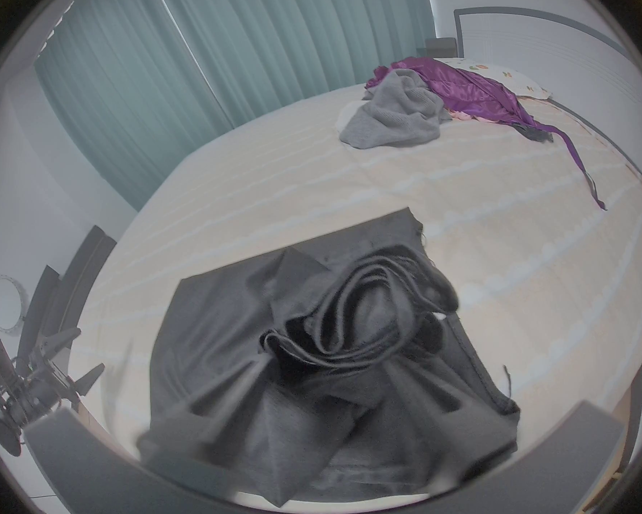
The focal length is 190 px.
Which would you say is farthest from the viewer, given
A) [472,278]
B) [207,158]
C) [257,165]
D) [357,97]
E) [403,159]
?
[207,158]

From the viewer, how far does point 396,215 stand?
0.576 ft

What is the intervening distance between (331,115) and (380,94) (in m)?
0.294

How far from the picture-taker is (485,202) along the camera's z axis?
0.166 m

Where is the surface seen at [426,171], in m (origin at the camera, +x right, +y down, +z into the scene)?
(0.141, -0.115, 0.219)

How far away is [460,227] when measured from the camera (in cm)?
16.0

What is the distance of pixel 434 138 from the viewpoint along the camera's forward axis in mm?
261

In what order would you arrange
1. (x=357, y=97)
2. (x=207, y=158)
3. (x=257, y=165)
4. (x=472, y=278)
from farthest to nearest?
(x=207, y=158), (x=357, y=97), (x=257, y=165), (x=472, y=278)

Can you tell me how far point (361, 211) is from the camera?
0.683ft

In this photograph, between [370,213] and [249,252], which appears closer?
[370,213]

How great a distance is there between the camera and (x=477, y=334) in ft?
0.352

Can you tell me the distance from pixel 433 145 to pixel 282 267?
30.6 centimetres

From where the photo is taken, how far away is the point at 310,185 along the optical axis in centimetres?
27.2

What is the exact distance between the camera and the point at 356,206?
21.6 cm

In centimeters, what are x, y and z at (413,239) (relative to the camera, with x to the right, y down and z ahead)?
(8.2, -1.6, 15.6)

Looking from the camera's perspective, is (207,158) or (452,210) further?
(207,158)

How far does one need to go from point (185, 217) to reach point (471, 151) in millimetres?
573

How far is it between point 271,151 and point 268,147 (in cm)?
4.4

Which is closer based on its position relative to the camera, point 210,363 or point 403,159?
point 210,363

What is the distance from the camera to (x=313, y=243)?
7.51 inches

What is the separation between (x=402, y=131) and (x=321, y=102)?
671 millimetres

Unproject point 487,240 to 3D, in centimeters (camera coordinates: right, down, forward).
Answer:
(16.0, -1.6, 14.4)

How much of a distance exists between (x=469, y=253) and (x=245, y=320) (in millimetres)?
210
